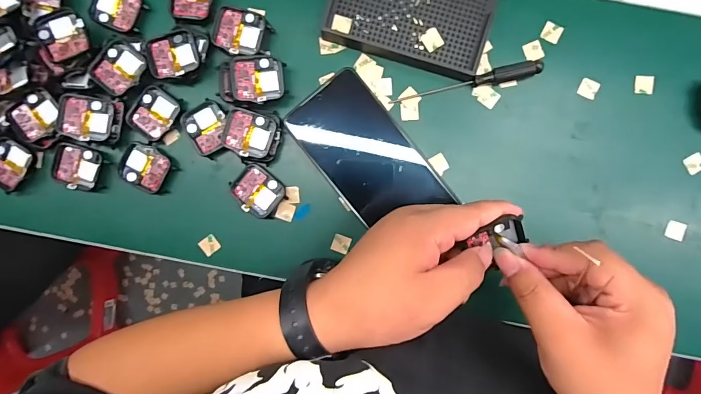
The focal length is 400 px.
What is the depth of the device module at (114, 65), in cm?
34.7
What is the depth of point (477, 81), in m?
0.34
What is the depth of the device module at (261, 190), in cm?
35.7
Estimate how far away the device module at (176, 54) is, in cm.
34.6
